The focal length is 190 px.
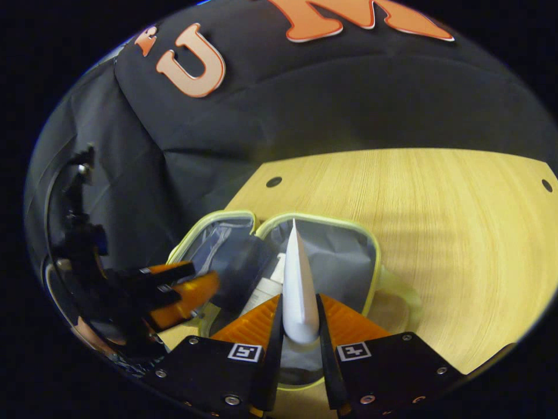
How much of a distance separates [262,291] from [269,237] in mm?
108

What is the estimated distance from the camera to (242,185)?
755 millimetres

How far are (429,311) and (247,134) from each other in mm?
654

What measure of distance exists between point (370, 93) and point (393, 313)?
0.46m

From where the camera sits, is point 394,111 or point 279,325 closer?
point 279,325

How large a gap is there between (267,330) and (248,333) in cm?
1.2

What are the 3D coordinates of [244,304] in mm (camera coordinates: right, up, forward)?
(-59, -173, 264)

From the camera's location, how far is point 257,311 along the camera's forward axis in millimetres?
111

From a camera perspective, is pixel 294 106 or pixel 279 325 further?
pixel 294 106

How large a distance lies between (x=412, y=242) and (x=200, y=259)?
418 millimetres

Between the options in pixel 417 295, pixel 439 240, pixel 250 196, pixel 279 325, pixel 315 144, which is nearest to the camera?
pixel 279 325

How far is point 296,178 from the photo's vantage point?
20.94 inches

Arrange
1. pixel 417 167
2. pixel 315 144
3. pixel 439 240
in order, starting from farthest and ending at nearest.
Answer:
pixel 315 144 > pixel 417 167 > pixel 439 240

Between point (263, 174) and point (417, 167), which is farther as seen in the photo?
point (263, 174)

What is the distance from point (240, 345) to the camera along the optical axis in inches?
2.55

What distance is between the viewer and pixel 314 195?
0.45 m

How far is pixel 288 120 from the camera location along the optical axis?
447 mm

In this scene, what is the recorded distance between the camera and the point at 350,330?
0.08m

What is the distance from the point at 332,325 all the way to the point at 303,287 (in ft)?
0.12

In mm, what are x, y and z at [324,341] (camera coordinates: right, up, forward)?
(22, -80, 73)

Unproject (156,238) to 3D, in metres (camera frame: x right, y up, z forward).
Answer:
(-0.511, -0.131, 0.641)

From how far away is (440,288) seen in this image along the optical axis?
166 millimetres

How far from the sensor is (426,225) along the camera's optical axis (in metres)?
0.25
